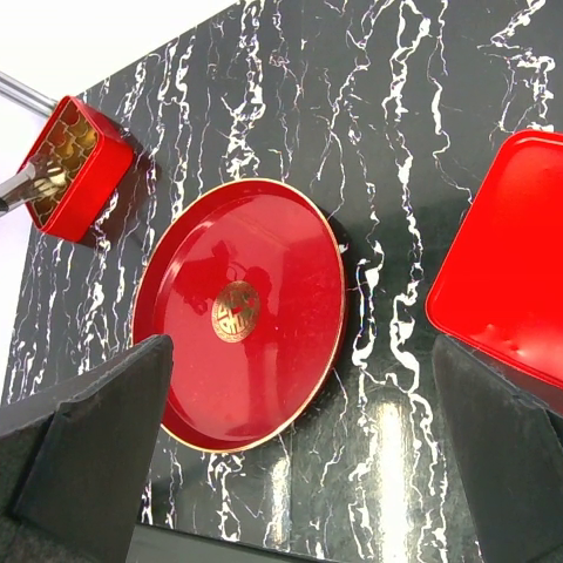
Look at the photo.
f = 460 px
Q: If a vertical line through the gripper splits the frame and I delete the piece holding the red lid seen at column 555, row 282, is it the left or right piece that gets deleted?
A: right
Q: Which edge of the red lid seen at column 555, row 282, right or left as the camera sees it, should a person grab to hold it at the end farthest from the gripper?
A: right
